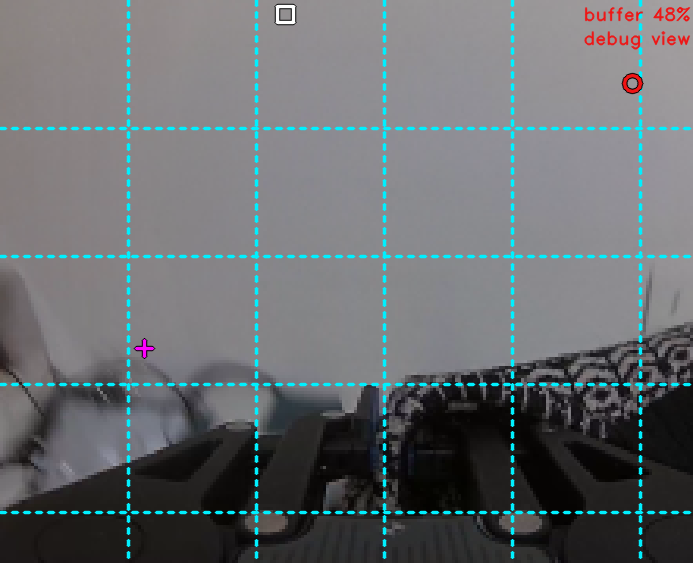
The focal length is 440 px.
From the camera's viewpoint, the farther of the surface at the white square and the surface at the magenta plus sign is the surface at the magenta plus sign.
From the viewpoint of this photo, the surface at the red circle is 379 mm away.
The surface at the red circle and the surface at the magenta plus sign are 763 mm apart.
